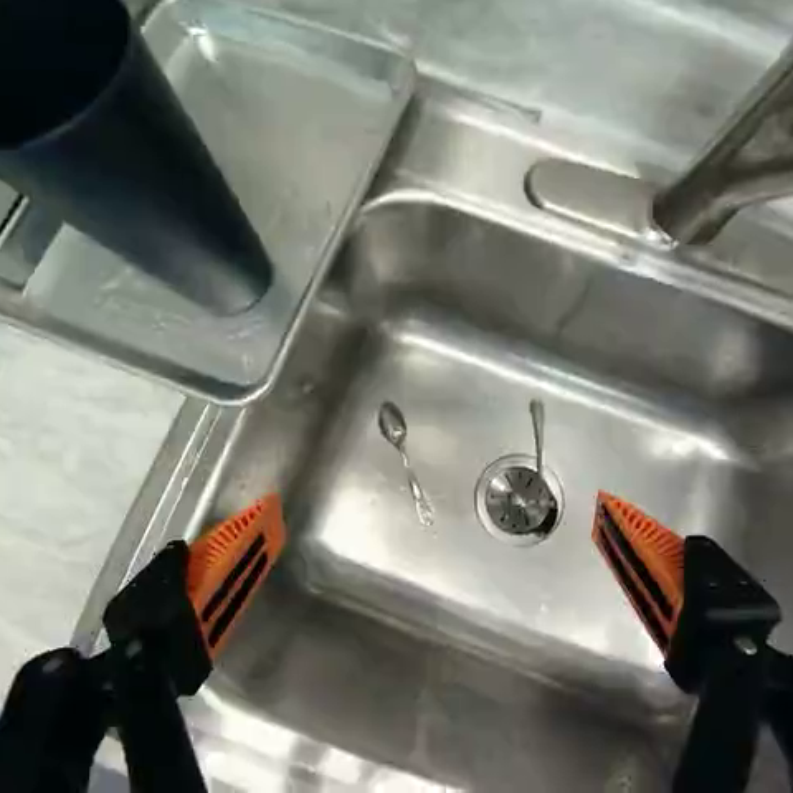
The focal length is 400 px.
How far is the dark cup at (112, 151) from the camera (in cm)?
18.2
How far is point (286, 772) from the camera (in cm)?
25.9
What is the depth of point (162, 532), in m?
0.275
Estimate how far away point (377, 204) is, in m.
0.332
